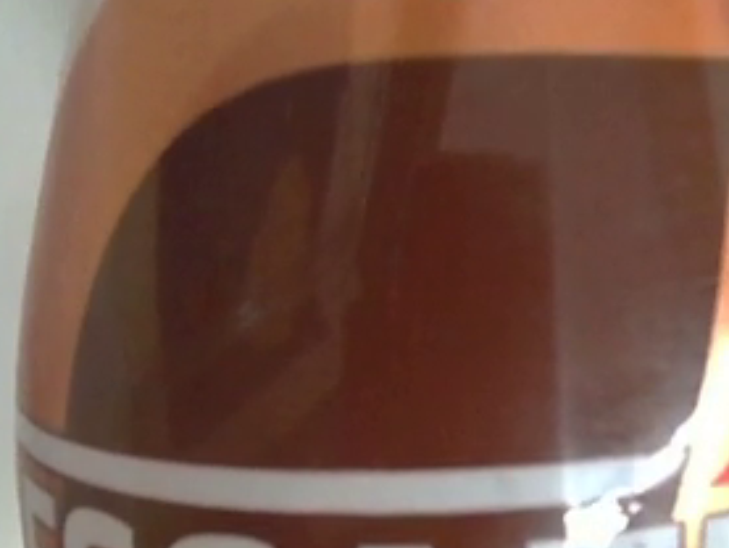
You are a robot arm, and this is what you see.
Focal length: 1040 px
Out of the surface at column 27, row 93 and the copper-brown bottle at column 451, row 388, which one is the farther away?
The surface at column 27, row 93, by depth.

Give me the depth of the surface at column 603, row 1. Give it in metres.
The depth is 0.053 metres.

Compute the depth of the surface at column 82, row 185 in camera coordinates. Give it in metres.
It's roughly 0.062 metres from the lens.

Please compute the straight-line distance between the copper-brown bottle at column 451, row 388 and the surface at column 551, row 512. Give it in metres.
Around 0.008 metres.

Depth of the surface at column 72, row 219 from the viewer? Give it in metres.
Its depth is about 0.062 metres.

how far away is the surface at column 367, row 19 from the camera in this shot
Give it in metres.
Roughly 0.055 metres.

